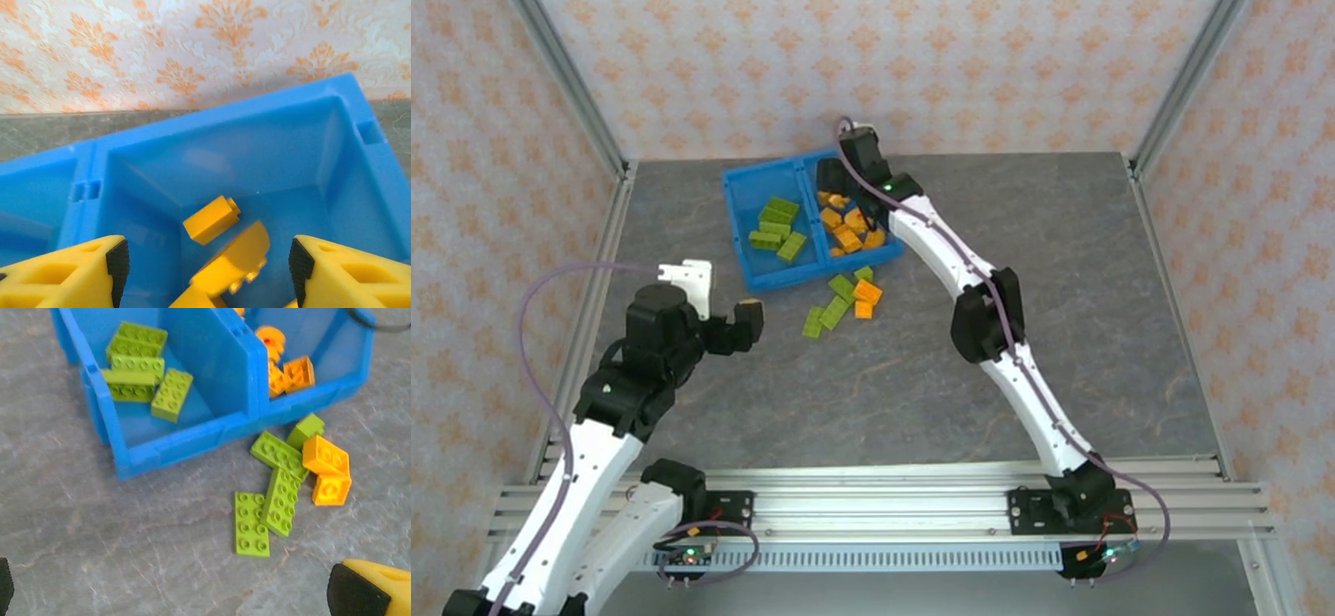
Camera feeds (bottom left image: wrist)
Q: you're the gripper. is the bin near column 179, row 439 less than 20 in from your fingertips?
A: Yes
